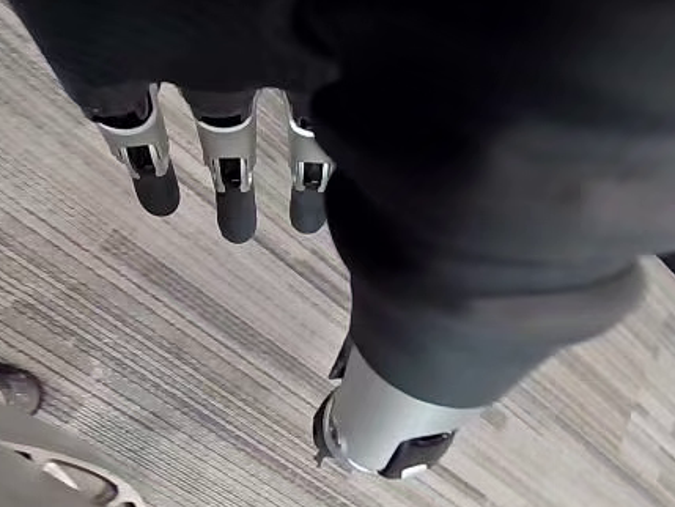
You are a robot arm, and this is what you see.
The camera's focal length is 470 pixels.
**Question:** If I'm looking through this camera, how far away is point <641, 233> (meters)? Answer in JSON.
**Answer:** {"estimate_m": 0.070}

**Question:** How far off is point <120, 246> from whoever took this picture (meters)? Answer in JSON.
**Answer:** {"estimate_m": 0.513}

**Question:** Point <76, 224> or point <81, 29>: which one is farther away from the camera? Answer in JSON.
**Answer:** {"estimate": "point <76, 224>"}

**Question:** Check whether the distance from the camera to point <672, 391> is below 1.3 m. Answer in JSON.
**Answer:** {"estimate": true}

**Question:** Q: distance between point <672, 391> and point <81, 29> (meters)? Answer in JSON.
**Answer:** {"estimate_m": 1.116}

